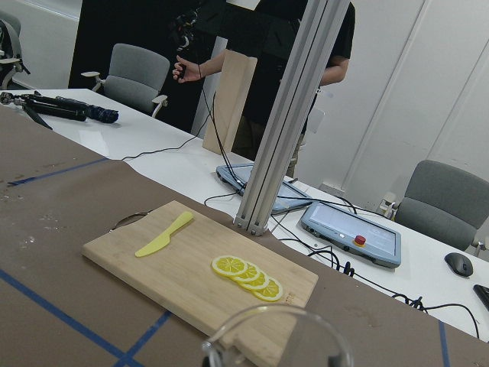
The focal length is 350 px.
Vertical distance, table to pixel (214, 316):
0.02 m
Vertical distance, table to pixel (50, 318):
0.00 m
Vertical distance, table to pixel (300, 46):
0.37 m
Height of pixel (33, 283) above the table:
0.00 m
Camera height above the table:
0.38 m
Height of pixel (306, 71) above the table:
0.34 m
